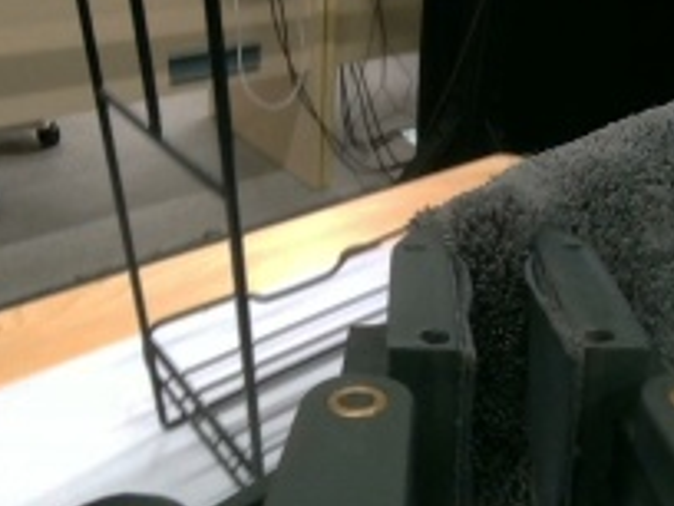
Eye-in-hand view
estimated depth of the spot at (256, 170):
198 centimetres
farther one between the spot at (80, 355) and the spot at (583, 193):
the spot at (80, 355)
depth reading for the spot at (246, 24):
156 centimetres
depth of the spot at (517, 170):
12 centimetres
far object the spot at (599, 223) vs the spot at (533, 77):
the spot at (533, 77)
